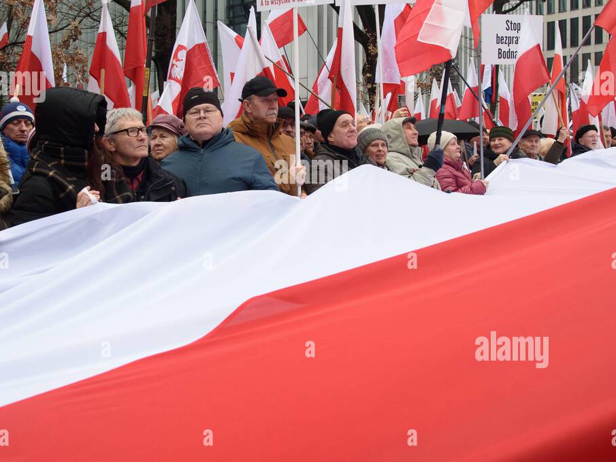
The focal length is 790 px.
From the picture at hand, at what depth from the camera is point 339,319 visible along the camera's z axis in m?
2.64

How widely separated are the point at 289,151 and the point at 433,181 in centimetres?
154

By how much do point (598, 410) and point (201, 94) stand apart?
3.79 meters

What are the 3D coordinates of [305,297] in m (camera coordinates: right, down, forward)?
(-0.01, 0.25, 2.93)

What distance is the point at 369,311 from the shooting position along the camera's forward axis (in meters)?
2.65

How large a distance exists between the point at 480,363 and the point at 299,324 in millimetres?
713

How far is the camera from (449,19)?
704 cm

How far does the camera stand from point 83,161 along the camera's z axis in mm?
4159

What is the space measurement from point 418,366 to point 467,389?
183 mm

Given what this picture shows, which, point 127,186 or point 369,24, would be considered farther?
point 369,24

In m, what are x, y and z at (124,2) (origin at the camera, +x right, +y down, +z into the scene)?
(-4.07, -5.06, 17.24)

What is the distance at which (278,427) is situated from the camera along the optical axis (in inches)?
83.1

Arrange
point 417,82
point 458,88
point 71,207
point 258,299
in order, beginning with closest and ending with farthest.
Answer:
point 258,299 → point 71,207 → point 417,82 → point 458,88

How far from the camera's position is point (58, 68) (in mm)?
17082

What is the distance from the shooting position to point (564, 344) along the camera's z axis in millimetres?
2159

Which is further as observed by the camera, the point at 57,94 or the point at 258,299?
the point at 57,94

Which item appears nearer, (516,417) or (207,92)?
(516,417)

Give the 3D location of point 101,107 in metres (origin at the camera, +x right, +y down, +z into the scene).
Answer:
(-1.10, -0.66, 4.17)

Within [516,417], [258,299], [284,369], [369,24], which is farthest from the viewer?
[369,24]

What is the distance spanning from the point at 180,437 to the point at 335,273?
44.5 inches

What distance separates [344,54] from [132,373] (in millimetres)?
7134

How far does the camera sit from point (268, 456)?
2.02 metres

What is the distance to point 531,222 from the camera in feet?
9.96
